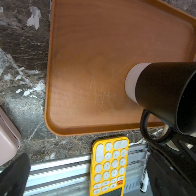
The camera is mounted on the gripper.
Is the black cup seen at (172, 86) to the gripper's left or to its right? Right
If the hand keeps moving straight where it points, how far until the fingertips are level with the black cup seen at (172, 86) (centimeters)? About 7 cm
